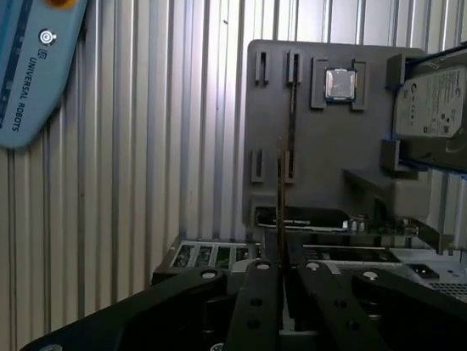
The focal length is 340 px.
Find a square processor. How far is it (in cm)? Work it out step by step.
Pixel: (339, 79)
Endpoints: (339, 102), (341, 69)
Apparent size = sqrt((341 - 339)^2 + (102 - 69)^2) = 33 px
Real size ≈ 3.6 cm
Distance from the camera = focal length * real size / apparent size = 340 * 3.6 / 33 = 37.1 cm
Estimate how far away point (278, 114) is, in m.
0.38
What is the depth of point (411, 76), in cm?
34.9
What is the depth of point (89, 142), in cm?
38.5
